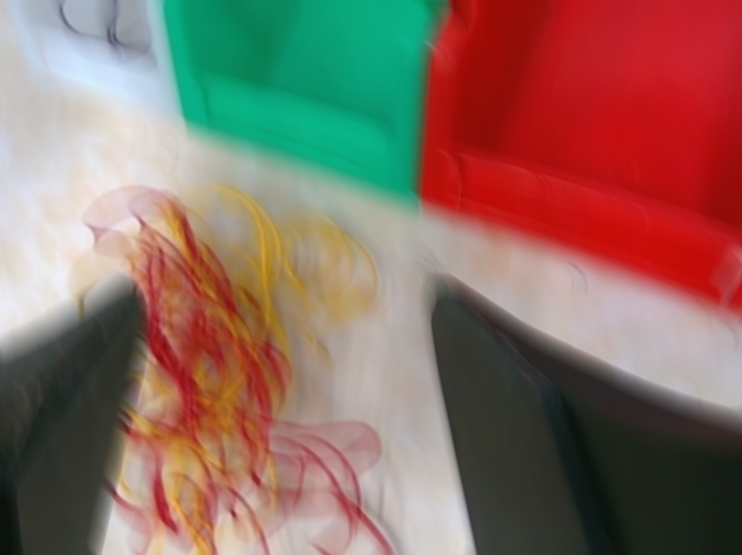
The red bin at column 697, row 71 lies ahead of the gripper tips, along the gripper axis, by 12 centimeters.
